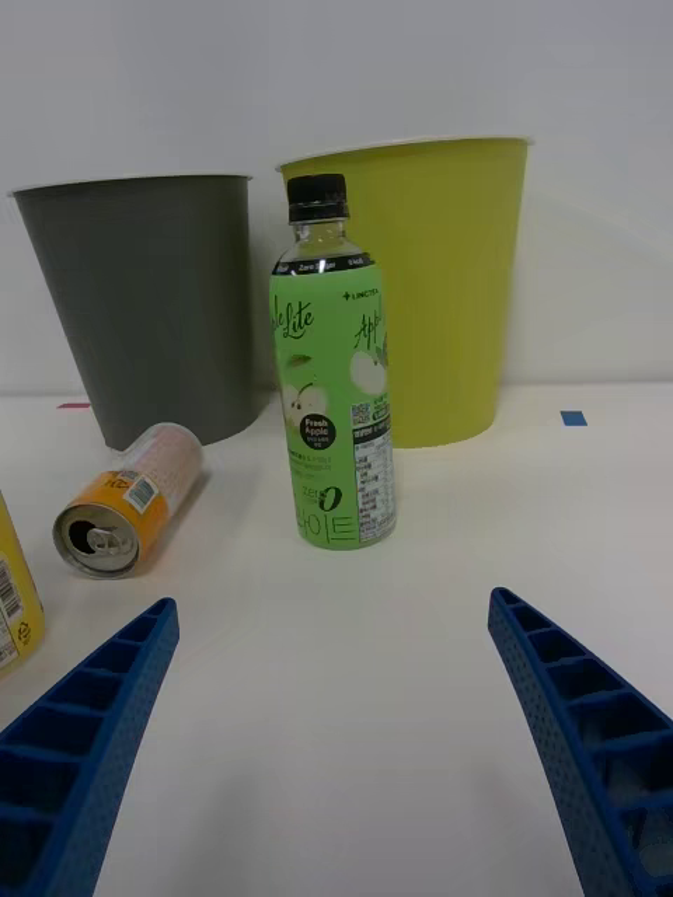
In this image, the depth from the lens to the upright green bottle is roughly 288 millimetres.
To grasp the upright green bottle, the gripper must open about 60 millimetres.
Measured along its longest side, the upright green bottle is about 205 millimetres.
